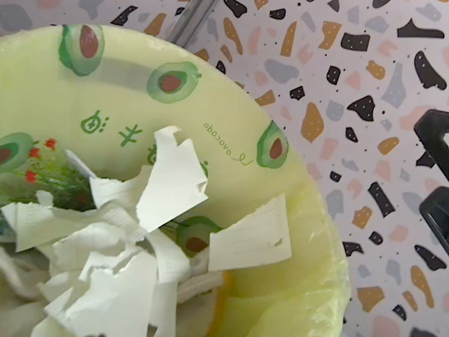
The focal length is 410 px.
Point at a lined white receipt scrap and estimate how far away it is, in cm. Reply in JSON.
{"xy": [257, 241], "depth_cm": 32.9}
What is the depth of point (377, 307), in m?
0.68
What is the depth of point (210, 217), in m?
0.38
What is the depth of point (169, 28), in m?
0.76
